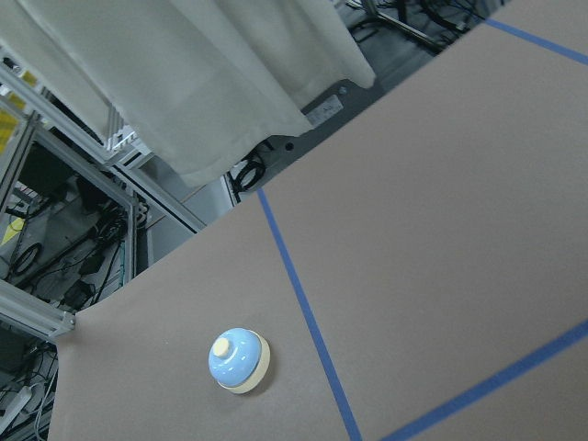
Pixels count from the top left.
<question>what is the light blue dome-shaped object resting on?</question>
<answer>it's resting on the brownish-grey tabletop.</answer>
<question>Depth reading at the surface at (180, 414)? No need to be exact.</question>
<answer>I'd estimate 48 cm.</answer>
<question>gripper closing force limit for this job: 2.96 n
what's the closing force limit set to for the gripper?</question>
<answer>2.96 n</answer>
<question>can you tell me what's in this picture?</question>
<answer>a tilted view of a brownish-grey tabletop marked with blue lines, with a small light blue and cream dome-shaped object on it, and pale cloth, metal framing and cables in the background.</answer>
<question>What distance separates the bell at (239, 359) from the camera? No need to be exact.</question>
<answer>About 43 cm.</answer>
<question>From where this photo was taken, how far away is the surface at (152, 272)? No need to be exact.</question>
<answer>The camera is 67 cm from the surface at (152, 272).</answer>
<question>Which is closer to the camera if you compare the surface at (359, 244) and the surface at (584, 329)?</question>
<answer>Looks like the surface at (584, 329).</answer>
